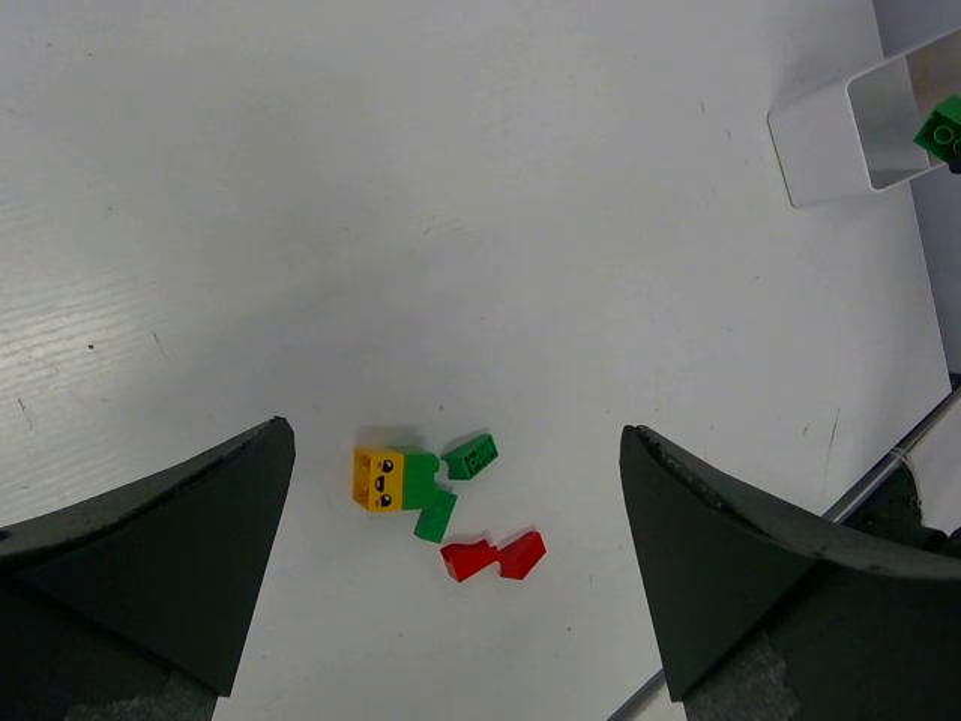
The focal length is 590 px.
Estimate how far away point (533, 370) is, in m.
0.40
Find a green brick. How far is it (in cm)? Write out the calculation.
Pixel: (469, 458)
Edges: (447, 470), (496, 447)
Span in pixels = √((496 - 447)² + (470 - 447)²) = 54 px
Real span ≈ 3.6 cm
Distance from the camera = focal length × real span / span in pixels = 590 × 3.6 / 54 = 39.3 cm
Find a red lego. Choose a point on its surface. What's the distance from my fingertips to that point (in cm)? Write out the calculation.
Where the fingertips would meet: pixel (455, 434), depth ≈ 14.9 cm
Red lego: pixel (521, 555), depth ≈ 38.4 cm
Ahead = object depth - fingertip depth = 38.4 - 14.9 = 23.5 cm
Right of the fingertips ≈ 3.4 cm
Down from the fingertips ≈ 10.7 cm
Total distance = √(ahead² + right² + down²) = √(23.5² + 3.4² + 10.7²) = 26.0 cm
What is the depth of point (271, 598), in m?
0.32
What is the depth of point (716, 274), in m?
0.49
